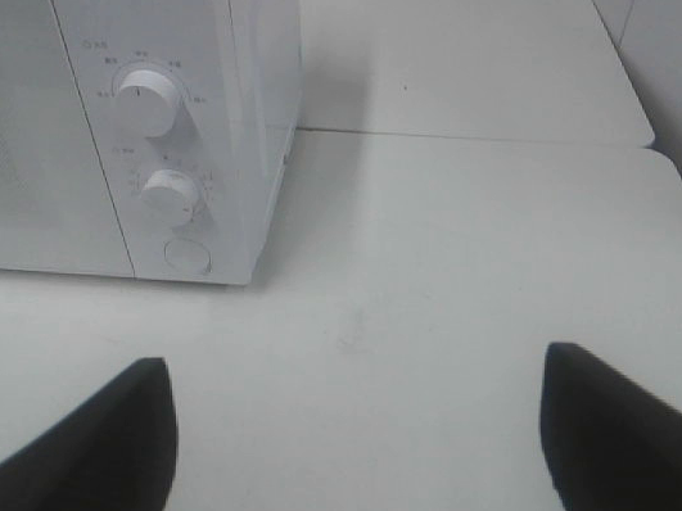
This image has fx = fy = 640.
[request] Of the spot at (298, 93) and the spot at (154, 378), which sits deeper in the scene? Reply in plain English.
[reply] The spot at (298, 93) is the more distant one.
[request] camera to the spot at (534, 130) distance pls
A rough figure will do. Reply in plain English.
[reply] The camera is 0.70 m from the spot at (534, 130).
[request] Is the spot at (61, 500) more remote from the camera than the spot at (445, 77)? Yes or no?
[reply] no
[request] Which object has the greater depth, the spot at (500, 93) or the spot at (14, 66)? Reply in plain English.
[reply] the spot at (500, 93)
